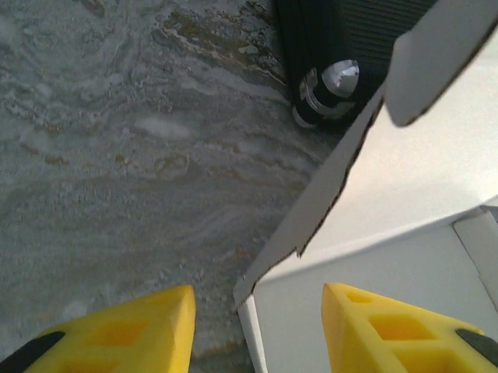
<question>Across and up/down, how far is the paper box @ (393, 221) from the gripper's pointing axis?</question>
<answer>Right by 8.2 centimetres, then down by 2.6 centimetres</answer>
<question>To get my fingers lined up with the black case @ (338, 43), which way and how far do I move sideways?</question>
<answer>Right by 4.7 centimetres</answer>
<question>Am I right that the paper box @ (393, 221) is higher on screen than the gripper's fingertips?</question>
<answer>Yes</answer>
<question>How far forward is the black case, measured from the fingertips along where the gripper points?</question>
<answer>12.8 centimetres</answer>
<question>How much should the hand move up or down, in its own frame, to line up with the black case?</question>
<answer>Up by 7.1 centimetres</answer>
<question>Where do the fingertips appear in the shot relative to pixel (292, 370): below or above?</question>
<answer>Above</answer>
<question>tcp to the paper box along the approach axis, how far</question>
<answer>8.8 centimetres</answer>
